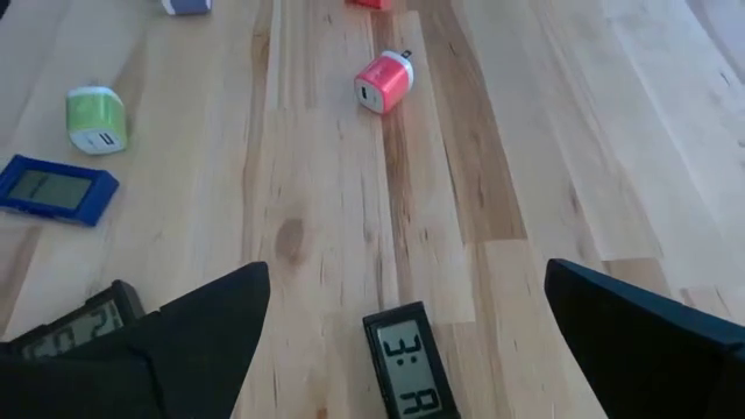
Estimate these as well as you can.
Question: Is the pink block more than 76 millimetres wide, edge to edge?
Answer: no

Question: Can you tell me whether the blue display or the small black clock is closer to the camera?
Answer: the small black clock

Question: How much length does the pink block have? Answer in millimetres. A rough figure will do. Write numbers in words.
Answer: fifty millimetres

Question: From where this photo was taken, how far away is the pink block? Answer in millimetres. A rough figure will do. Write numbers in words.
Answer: two hundred sixty-eight millimetres

